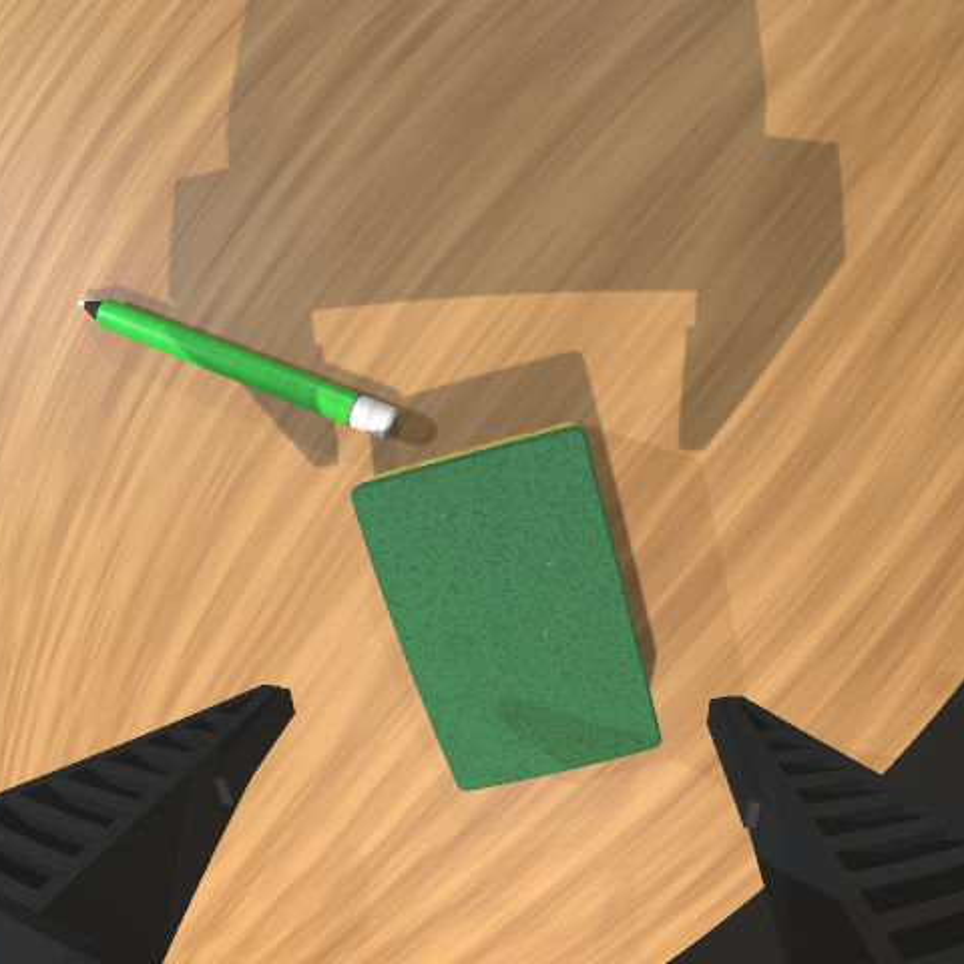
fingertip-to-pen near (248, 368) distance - 11.2 cm
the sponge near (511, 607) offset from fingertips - 0.1 cm to the right / 0.7 cm up / 3.7 cm forward
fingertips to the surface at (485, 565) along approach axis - 3.7 cm
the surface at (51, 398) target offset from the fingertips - 16.1 cm to the left / 6.4 cm up / 5.7 cm forward
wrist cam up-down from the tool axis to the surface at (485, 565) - 1.8 cm up
